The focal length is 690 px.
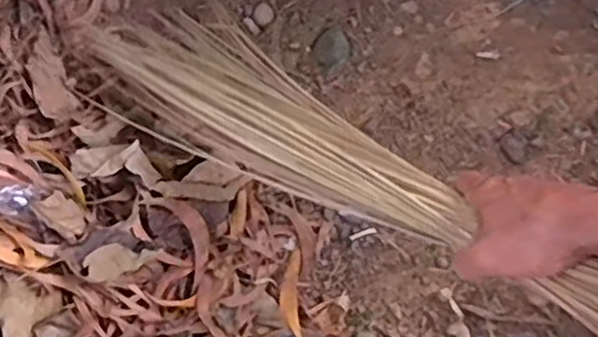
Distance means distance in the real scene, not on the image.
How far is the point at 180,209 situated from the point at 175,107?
0.136 metres

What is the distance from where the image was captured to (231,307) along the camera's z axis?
87.3 cm

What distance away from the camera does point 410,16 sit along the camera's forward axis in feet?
3.478

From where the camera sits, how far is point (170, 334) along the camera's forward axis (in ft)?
2.747

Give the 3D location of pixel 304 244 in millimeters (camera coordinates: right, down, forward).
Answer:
(3, 101, 943)

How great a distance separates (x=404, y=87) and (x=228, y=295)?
1.288ft

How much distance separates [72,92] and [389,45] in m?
0.468

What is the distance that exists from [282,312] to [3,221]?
1.182 ft

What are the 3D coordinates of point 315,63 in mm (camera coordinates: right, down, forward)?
(21, -152, 1013)

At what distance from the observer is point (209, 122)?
0.740 meters

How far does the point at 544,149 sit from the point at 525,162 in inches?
1.24

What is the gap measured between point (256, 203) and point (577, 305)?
1.627ft

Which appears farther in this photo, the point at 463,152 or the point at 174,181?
the point at 463,152

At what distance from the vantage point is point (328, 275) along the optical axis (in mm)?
959

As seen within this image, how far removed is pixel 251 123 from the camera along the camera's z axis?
69.9 cm

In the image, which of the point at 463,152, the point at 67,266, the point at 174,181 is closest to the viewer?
the point at 67,266

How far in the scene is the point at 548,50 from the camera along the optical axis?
1.072 meters

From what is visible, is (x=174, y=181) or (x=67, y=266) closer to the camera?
(x=67, y=266)

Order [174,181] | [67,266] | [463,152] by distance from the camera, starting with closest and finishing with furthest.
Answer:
[67,266] < [174,181] < [463,152]

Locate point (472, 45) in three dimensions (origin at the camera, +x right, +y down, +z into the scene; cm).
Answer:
(24.4, -18.0, 105.8)

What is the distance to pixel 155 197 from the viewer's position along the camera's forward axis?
836 mm

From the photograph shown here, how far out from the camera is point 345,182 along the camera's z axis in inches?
25.48
